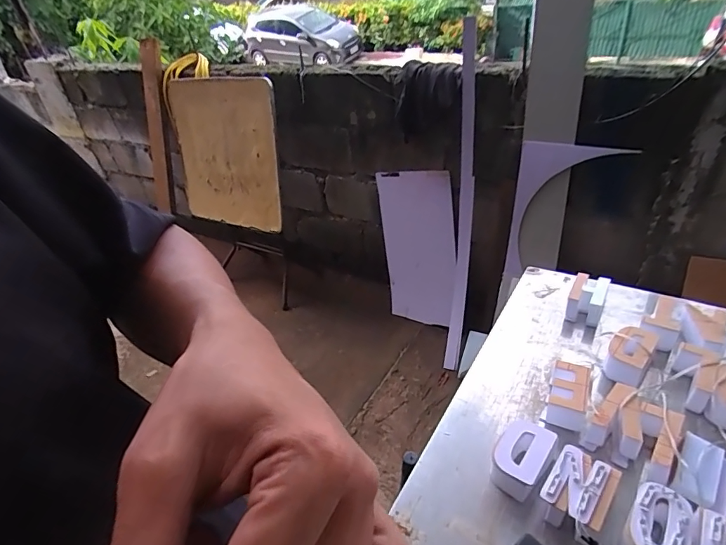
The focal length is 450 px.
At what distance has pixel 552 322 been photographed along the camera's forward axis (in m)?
0.803

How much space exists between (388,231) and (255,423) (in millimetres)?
1896

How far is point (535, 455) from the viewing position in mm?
559

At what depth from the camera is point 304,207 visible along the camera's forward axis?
2232mm

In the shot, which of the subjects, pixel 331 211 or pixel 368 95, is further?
pixel 331 211

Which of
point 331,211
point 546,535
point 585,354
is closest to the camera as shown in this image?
point 546,535

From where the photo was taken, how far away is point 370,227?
2076 millimetres

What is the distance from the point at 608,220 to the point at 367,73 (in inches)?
39.69

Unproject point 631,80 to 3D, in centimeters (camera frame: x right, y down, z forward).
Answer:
(74.4, -53.2, 124.7)

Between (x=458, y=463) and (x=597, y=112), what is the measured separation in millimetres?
1171

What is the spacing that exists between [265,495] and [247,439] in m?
0.019

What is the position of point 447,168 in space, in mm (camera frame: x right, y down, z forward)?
(315, -389, 1678)

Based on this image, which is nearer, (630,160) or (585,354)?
(585,354)

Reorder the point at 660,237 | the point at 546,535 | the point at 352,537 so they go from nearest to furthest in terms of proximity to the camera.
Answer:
1. the point at 352,537
2. the point at 546,535
3. the point at 660,237

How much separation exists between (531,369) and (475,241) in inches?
44.63

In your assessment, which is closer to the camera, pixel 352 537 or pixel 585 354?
pixel 352 537

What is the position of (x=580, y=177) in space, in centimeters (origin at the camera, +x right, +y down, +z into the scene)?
(68.9, -30.2, 142.8)

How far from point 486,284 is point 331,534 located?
1734mm

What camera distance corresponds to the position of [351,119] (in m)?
1.761

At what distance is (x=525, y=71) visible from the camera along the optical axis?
142.3cm

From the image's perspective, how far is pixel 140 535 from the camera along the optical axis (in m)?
0.130

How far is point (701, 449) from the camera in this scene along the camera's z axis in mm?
562

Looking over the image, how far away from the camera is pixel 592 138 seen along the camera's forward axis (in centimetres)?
135.9
